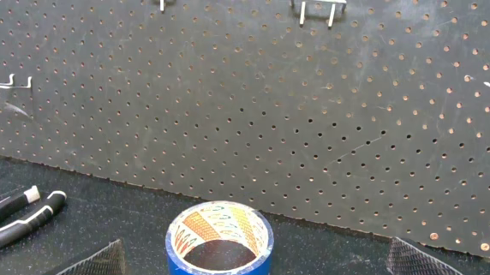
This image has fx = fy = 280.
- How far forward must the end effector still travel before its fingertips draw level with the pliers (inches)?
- 4.8 in.
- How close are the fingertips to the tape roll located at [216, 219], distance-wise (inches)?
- 7.4 in.
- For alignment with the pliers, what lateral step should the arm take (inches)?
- Left by 9.8 in.
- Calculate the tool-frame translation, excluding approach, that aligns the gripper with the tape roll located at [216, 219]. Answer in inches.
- Left by 1.7 in / down by 4.5 in.
